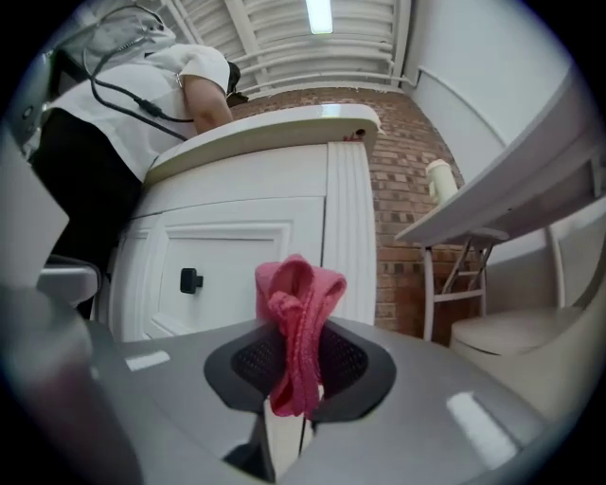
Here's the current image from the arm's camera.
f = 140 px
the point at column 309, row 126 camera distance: 15.8 cm
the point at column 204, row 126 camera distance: 30.1 cm
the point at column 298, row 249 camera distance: 13.9 cm
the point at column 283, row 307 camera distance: 7.1 cm
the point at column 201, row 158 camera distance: 20.4 cm
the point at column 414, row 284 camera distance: 52.3 cm
